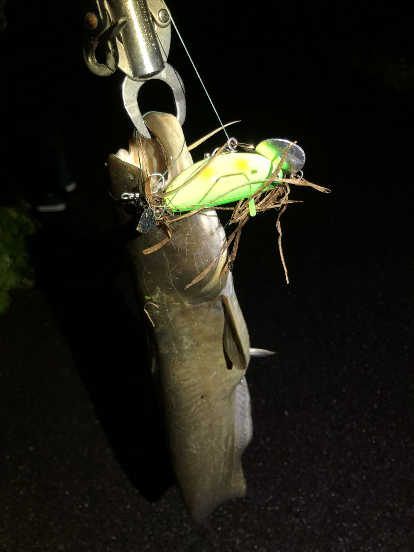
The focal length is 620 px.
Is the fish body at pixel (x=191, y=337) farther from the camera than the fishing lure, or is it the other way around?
fish body

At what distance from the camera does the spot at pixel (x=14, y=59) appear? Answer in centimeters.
56.0

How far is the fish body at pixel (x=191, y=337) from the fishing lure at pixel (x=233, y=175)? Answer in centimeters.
14.4

